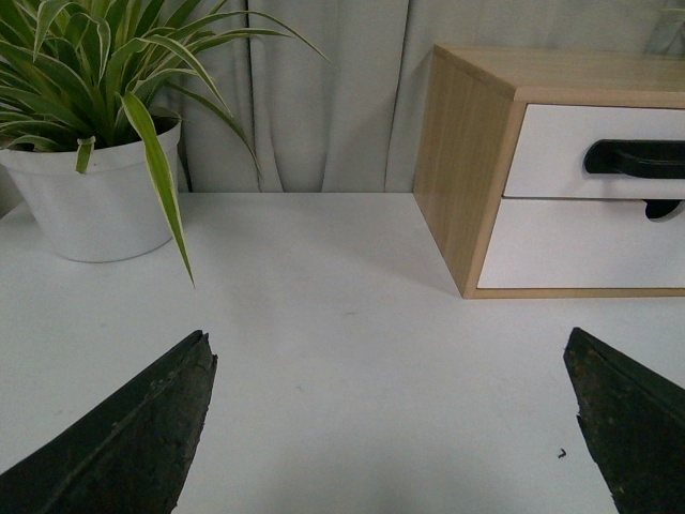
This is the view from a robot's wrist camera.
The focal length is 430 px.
[request] Give me the range from the camera to the surface at [655, 487]. Tell me briefly.
[reply] 7.4 centimeters.
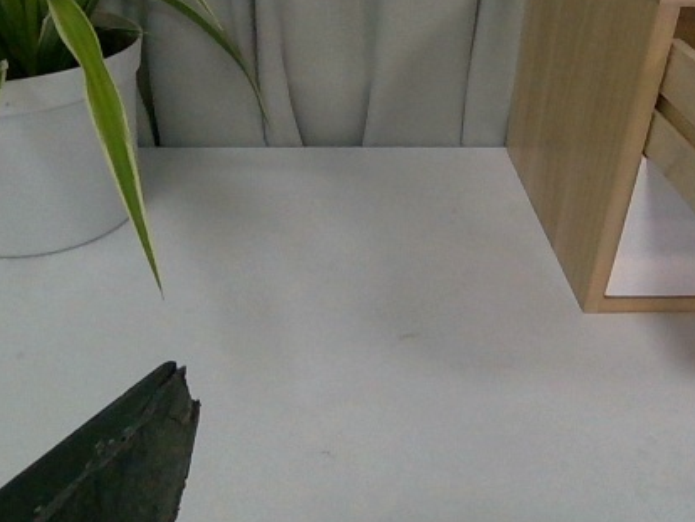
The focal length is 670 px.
[request] Give me the range from the camera to the surface at [353, 9]. Tell me briefly.
[reply] 55.9 centimeters.
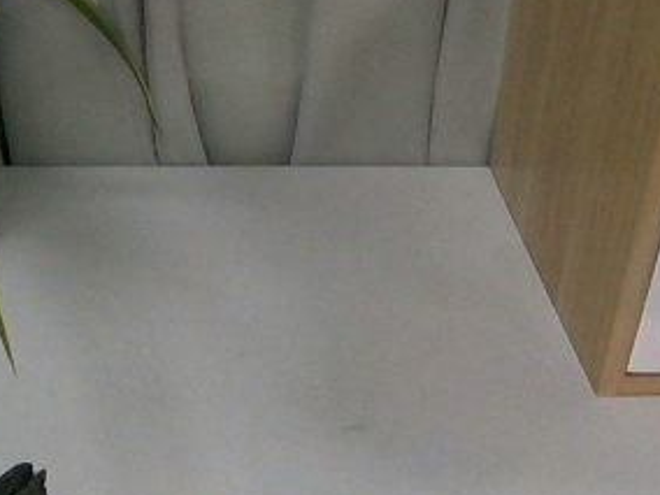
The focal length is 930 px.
[request] Give me the range from the camera to the surface at [379, 63]. Tell me briefly.
[reply] 61.1 centimeters.
